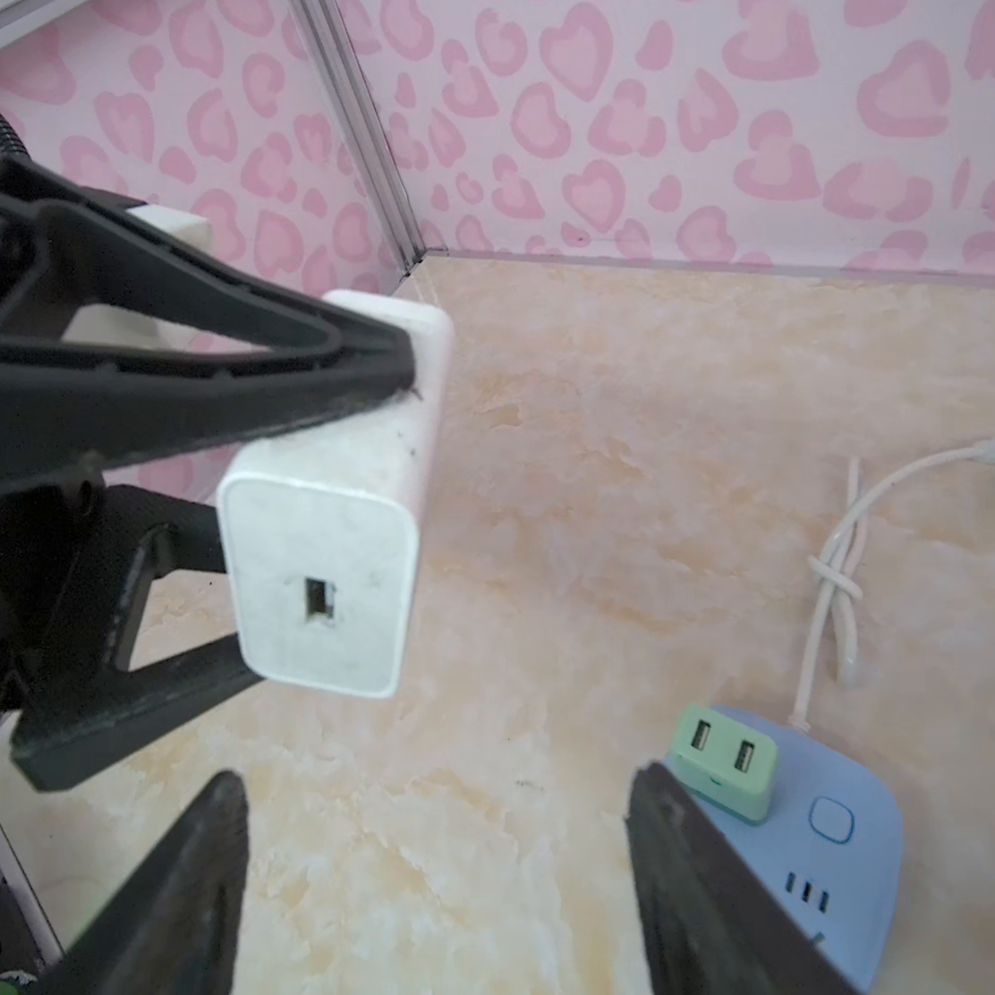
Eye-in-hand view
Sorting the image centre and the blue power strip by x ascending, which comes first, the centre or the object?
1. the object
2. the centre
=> 2.
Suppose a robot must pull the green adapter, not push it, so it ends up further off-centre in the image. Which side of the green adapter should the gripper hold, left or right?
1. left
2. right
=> 2.
